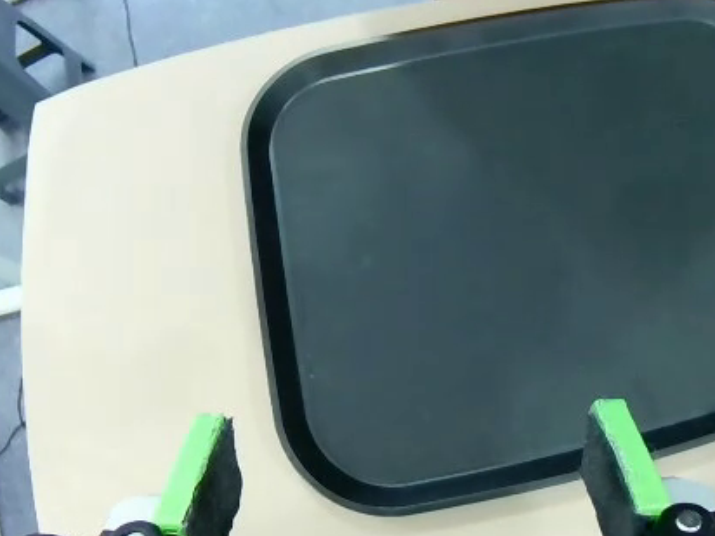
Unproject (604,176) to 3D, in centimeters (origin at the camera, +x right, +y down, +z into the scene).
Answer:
(13.8, -5.2, 33.1)

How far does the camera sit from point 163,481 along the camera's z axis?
0.332 meters

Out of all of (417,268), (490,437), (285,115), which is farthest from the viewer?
(285,115)

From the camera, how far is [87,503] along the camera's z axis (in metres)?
0.334

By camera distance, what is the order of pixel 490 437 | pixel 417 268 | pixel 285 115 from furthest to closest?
pixel 285 115, pixel 417 268, pixel 490 437

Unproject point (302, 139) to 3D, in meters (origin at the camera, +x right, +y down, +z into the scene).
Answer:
(-0.033, -0.076, 0.365)

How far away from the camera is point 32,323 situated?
37.0 cm

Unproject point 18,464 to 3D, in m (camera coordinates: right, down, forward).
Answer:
(-0.794, 0.454, 1.266)

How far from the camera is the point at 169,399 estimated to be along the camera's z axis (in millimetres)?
343

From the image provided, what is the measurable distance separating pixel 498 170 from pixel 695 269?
0.407 feet

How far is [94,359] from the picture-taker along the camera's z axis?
35.6cm

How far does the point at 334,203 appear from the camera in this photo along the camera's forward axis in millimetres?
352

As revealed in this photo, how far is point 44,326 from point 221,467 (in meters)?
0.290

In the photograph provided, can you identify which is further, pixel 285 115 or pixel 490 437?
pixel 285 115

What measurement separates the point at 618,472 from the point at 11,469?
4.949 ft

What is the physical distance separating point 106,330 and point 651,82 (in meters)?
0.364

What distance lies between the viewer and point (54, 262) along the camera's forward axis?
378mm

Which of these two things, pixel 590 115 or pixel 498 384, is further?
pixel 590 115

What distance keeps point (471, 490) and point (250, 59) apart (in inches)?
11.56

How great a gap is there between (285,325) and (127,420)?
0.112m

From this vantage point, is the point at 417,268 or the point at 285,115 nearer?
the point at 417,268

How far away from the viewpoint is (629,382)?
30.2 cm

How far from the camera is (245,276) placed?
1.166 feet
